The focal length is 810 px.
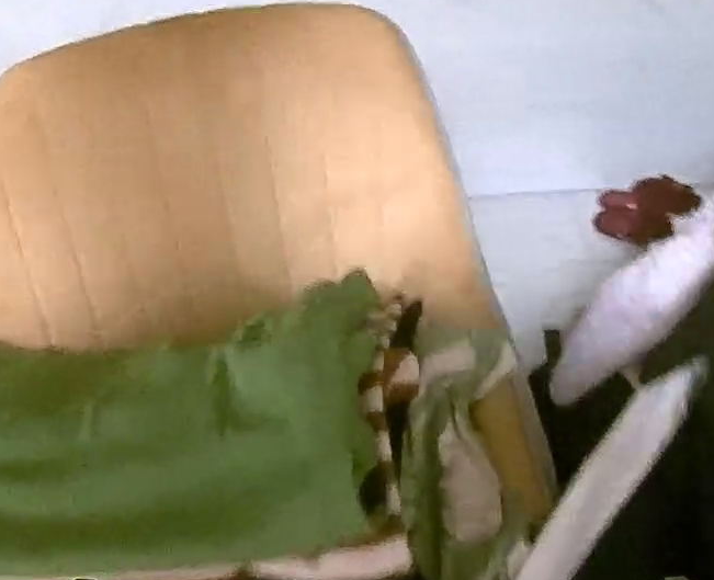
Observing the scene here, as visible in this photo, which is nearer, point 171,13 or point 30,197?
point 30,197

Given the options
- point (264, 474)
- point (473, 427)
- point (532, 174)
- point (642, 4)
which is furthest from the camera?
point (532, 174)

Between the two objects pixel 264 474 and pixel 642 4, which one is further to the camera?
pixel 642 4

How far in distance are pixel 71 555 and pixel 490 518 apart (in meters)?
0.228

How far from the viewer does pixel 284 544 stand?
1.280 feet

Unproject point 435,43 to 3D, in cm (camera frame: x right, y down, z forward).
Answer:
(14.9, -48.2, 155.2)

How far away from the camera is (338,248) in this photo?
0.620 m

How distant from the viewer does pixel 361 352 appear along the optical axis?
0.463 m

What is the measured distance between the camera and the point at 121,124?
2.036 feet

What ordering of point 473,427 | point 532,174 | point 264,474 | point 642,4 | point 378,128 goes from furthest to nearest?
point 532,174, point 642,4, point 378,128, point 473,427, point 264,474

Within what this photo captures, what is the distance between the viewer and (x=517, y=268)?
158.4 cm

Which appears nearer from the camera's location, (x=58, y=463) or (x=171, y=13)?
(x=58, y=463)

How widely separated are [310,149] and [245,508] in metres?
0.304

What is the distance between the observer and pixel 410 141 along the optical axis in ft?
2.008

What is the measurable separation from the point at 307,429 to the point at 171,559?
97mm

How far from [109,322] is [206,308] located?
83 mm

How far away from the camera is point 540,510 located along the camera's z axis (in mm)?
430

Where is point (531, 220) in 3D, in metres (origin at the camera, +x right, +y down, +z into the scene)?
(0.353, -0.145, 1.659)

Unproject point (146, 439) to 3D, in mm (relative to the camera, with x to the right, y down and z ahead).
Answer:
(-123, 85, 463)

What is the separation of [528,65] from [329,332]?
125.9 centimetres

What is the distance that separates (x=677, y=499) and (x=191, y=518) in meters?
0.247

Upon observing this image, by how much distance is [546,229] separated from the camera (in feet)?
5.390

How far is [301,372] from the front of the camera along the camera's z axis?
1.460 ft
